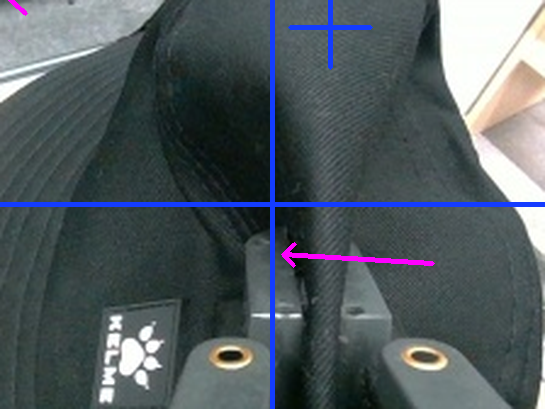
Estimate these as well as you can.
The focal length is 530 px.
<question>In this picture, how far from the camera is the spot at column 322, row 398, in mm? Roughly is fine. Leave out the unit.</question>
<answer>77</answer>
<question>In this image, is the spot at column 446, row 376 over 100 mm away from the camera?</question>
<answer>No</answer>
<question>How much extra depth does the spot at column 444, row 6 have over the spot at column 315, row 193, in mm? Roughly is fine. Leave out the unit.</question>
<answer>1364</answer>
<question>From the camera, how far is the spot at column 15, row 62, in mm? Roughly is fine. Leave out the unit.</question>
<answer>1440</answer>
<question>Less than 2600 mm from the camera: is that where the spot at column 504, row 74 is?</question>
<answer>Yes</answer>
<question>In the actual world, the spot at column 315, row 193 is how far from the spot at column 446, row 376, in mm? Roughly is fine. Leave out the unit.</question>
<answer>36</answer>
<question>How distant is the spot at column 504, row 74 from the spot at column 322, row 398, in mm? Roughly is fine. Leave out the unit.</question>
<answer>1520</answer>
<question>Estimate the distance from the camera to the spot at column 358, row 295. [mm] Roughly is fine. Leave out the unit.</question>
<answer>87</answer>
